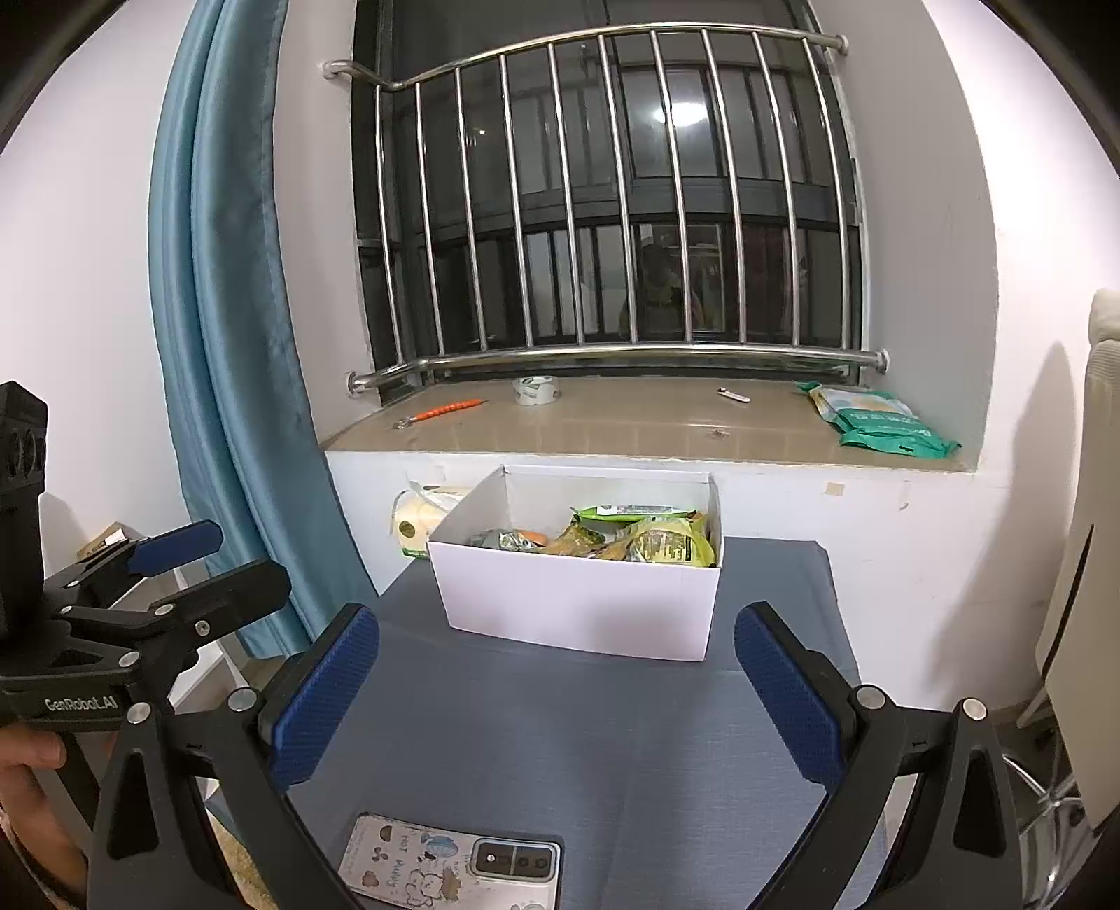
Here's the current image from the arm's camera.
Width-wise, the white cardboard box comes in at 28.6 cm.
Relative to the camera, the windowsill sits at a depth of 76.8 cm.
